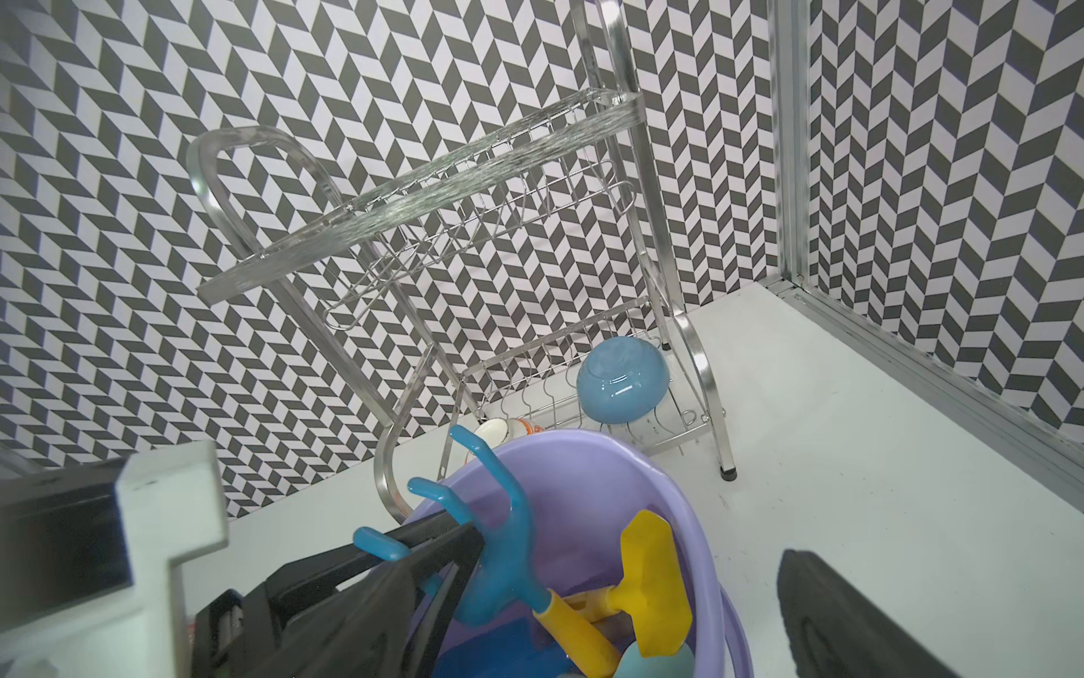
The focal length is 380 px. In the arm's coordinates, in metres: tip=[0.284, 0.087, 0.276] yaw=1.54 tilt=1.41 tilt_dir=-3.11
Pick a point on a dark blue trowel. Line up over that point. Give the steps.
Dark blue trowel: at (493, 651)
Where the gripper would land: below the image
Gap right in the image ≈ -0.122 m
Gap up in the image ≈ 0.047 m
Image right, in the arm's axes = (cos(yaw), sin(yaw)) = (cos(1.54), sin(1.54)) = (0.031, 1.000)
Image up, in the arm's axes = (-sin(yaw), cos(yaw)) = (-1.000, 0.031)
Move = gap right × image right + gap up × image up = -0.122 × (0.031, 1.000) + 0.047 × (-1.000, 0.031) = (-0.051, -0.121) m
Goal = tip + move = (0.284, 0.087) + (-0.051, -0.121) = (0.233, -0.034) m
Length of the move = √((-0.051)² + (-0.121)²) = 0.131 m
Lined up to begin with (within 0.02 m)? 0.131 ≥ 0.02, so no
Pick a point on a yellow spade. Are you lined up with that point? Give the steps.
Yellow spade: at (650, 592)
Where the gripper would land: below the image
Gap right in the image ≈ -0.001 m
Gap up in the image ≈ 0.042 m
Image right, in the arm's axes = (cos(yaw), sin(yaw)) = (cos(1.54), sin(1.54)) = (0.031, 1.000)
Image up, in the arm's axes = (-sin(yaw), cos(yaw)) = (-1.000, 0.031)
Move = gap right × image right + gap up × image up = -0.001 × (0.031, 1.000) + 0.042 × (-1.000, 0.031) = (-0.042, 0.000) m
Goal = tip + move = (0.284, 0.087) + (-0.042, 0.000) = (0.242, 0.087) m
Length of the move = √((-0.042)² + 0.000²) = 0.042 m
Lined up (within 0.02 m)? 0.042 ≥ 0.02, so no
